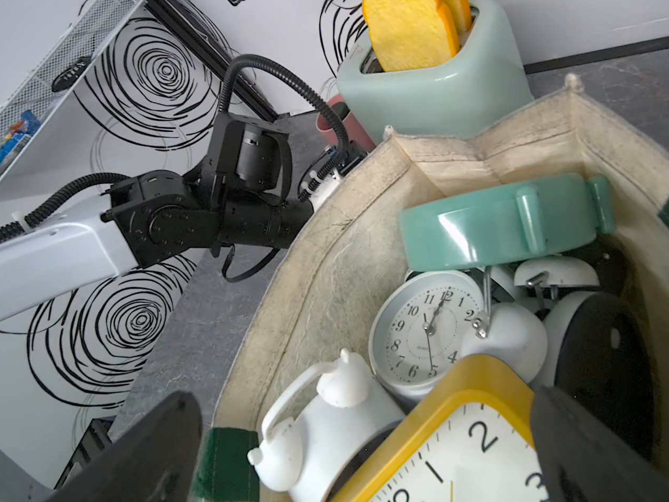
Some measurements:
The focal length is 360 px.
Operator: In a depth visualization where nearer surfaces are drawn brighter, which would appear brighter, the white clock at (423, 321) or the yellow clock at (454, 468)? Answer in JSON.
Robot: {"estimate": "the yellow clock"}
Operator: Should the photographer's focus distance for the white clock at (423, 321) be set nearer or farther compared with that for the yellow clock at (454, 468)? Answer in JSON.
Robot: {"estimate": "farther"}
